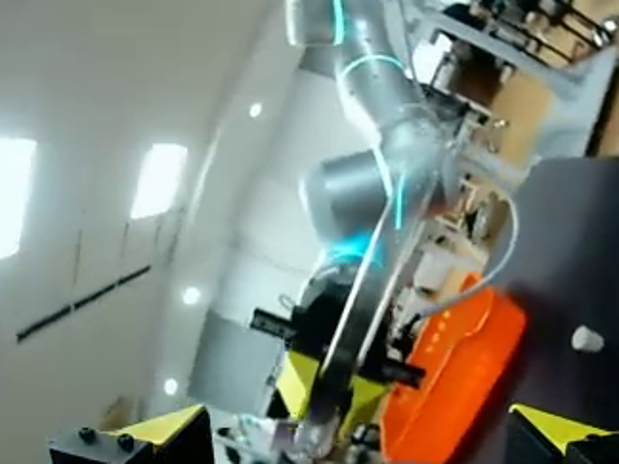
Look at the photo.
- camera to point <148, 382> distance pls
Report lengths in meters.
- Roughly 4.30m.
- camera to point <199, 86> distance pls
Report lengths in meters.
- Roughly 3.25m.
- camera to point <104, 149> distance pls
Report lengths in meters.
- Roughly 2.36m.
